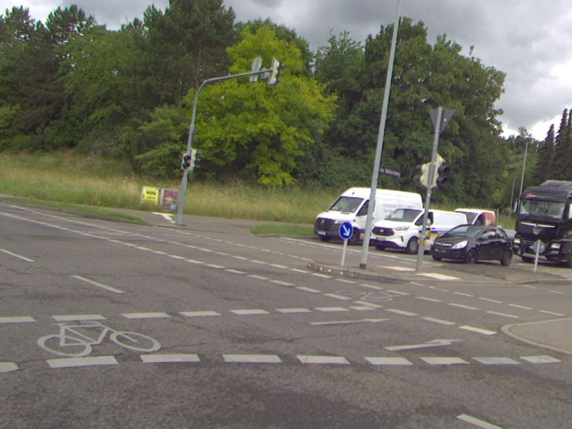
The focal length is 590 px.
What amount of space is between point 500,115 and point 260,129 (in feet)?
80.4

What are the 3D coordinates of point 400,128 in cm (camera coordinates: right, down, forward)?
(978, -709, 4913)

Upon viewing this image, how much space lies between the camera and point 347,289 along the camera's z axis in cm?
1107

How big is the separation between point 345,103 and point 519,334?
47.4 metres

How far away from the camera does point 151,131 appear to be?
139 feet

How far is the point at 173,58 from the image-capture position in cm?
4606

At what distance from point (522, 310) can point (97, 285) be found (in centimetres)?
727

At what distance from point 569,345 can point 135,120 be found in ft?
135

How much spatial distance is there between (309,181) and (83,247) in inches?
1279

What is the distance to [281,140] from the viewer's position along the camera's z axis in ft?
139

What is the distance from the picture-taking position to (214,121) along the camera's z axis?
43.0 metres

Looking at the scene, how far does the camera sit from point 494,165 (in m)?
63.3

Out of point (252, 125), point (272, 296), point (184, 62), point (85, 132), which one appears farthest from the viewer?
point (85, 132)

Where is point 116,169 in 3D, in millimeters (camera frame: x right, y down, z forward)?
(-12693, -3297, 48209)

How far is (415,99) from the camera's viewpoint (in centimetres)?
4851

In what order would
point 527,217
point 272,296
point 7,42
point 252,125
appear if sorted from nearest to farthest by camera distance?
point 272,296, point 527,217, point 252,125, point 7,42

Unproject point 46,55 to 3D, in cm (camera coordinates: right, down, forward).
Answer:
(-2092, -1373, 5715)

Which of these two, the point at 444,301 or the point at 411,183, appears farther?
the point at 411,183

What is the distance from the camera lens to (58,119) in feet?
200

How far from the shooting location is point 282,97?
43.2 meters

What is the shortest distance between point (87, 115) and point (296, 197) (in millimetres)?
26510

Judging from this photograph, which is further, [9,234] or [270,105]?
[270,105]

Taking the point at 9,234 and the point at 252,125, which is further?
the point at 252,125
